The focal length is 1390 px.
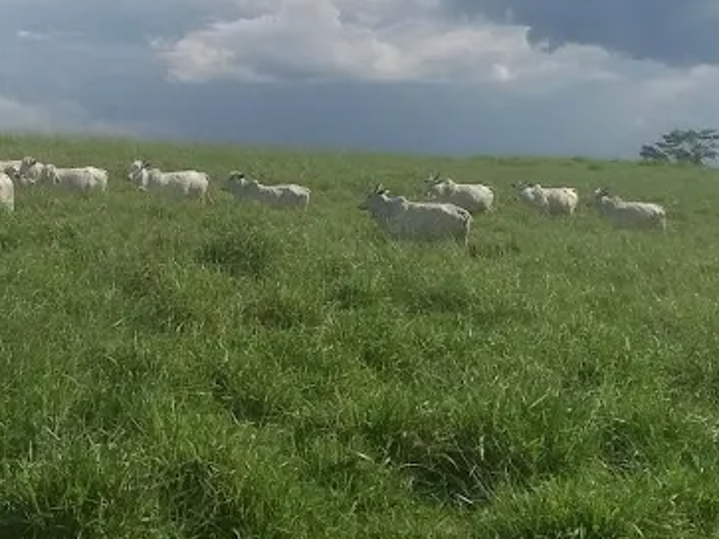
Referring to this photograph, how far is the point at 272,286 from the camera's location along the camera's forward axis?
1347 cm

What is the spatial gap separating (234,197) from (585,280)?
40.1 ft

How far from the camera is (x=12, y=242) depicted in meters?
16.2

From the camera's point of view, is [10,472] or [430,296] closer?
[10,472]

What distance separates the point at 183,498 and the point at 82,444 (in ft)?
2.27

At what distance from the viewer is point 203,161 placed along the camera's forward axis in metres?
40.0

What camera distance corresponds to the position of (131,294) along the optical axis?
1295 centimetres

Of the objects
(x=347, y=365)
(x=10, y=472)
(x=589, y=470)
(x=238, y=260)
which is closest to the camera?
(x=10, y=472)

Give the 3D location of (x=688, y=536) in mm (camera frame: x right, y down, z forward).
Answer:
(1858, 1516, 8516)

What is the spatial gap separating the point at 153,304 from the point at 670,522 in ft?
17.9

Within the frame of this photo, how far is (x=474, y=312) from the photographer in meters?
13.7

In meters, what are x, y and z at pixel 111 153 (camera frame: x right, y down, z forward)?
(-7.26, -3.37, 40.07)

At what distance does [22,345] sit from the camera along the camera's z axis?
10.00m

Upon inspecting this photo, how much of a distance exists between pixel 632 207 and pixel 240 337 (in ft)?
69.9

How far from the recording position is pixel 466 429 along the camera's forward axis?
374 inches

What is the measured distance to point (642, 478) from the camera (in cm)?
913

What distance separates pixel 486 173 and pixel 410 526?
36.3 m

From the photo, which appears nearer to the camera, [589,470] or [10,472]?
[10,472]

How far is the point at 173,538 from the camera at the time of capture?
765 centimetres

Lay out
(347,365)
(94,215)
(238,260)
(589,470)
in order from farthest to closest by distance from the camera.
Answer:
(94,215), (238,260), (347,365), (589,470)

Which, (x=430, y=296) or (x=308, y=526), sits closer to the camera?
(x=308, y=526)

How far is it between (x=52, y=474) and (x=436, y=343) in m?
5.03

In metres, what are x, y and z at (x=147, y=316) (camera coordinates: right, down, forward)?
(-1.87, 0.41, 12.13)
